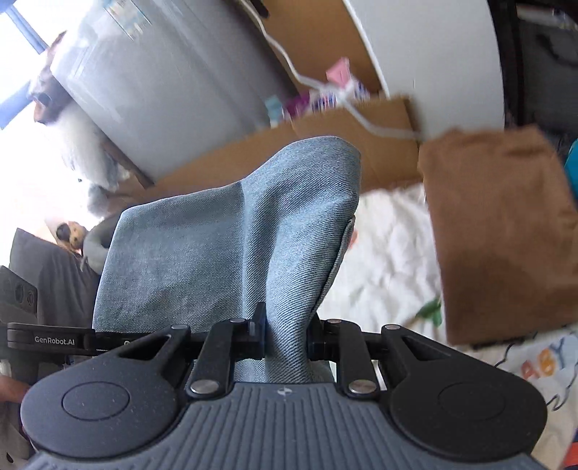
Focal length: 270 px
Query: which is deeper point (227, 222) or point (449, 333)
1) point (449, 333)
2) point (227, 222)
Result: 1) point (449, 333)
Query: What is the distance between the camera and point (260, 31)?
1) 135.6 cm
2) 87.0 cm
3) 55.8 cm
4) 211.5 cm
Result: 3) 55.8 cm
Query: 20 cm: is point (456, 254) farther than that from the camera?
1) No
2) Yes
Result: 2) Yes
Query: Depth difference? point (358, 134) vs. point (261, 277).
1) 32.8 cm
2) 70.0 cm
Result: 1) 32.8 cm
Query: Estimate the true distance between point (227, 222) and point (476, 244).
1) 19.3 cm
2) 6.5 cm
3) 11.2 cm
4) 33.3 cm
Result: 4) 33.3 cm
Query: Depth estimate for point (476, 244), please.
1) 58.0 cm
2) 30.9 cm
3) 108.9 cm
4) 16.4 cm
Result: 2) 30.9 cm
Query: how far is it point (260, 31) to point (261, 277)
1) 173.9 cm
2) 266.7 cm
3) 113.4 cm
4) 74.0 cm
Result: 4) 74.0 cm
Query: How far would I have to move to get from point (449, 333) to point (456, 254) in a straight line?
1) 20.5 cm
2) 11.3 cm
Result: 2) 11.3 cm
